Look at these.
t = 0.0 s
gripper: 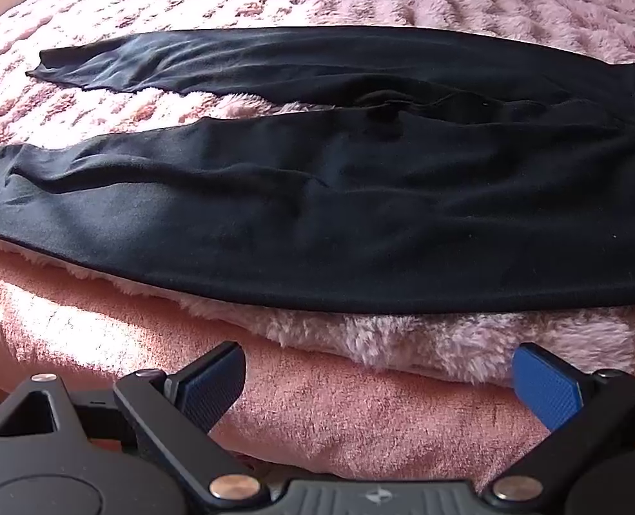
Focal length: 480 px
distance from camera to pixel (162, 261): 35.0 centimetres.
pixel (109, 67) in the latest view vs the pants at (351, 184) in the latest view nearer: The pants at (351, 184) in the latest view.
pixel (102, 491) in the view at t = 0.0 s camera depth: 5.9 centimetres.
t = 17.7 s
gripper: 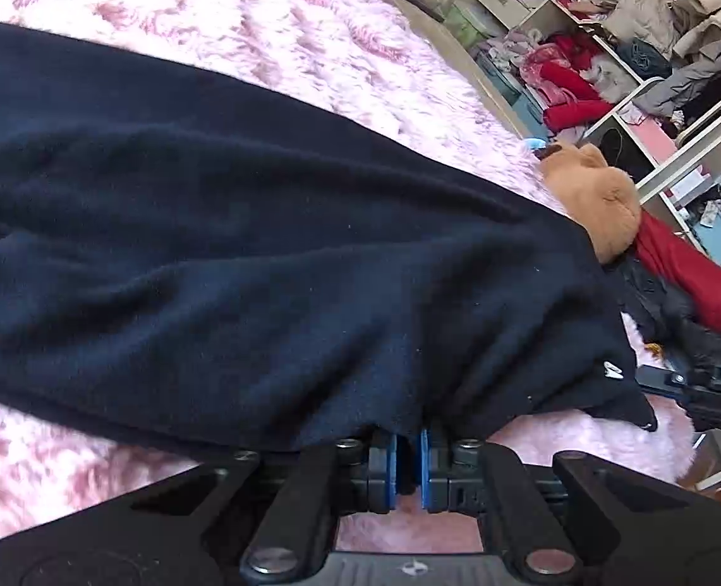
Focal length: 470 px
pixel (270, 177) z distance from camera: 20.1 centimetres.
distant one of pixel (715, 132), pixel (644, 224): Pixel (715, 132).
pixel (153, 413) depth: 12.7 centimetres.
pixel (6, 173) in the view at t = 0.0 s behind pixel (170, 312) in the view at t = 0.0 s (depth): 12.9 centimetres.
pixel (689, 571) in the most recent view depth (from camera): 4.7 centimetres.
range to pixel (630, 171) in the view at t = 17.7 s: 166.0 centimetres.
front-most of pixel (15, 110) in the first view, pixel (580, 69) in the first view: Pixel (580, 69) in the first view.
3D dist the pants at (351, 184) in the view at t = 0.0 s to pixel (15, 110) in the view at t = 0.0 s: 53.9 centimetres.
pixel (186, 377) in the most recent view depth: 13.7 centimetres.
